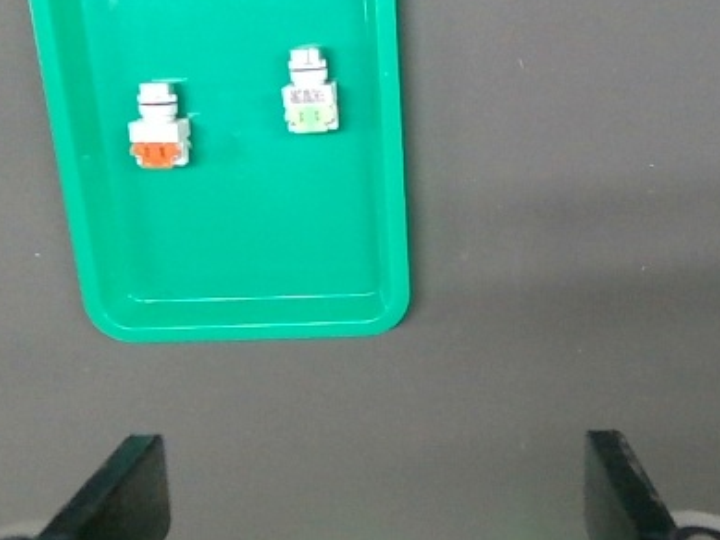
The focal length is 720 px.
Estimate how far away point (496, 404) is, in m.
0.626
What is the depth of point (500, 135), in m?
0.563
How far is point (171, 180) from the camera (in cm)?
57.6
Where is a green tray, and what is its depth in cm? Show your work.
Pixel: (273, 237)
Opposite edges: (52, 131), (399, 111)
Size in the image = sqrt((399 - 52)**2 + (131 - 111)**2) = 348 px
True size ~ 26.5 cm
Distance from the camera = focal length * true size / size in the image = 720 * 26.5 / 348 = 54.8 cm
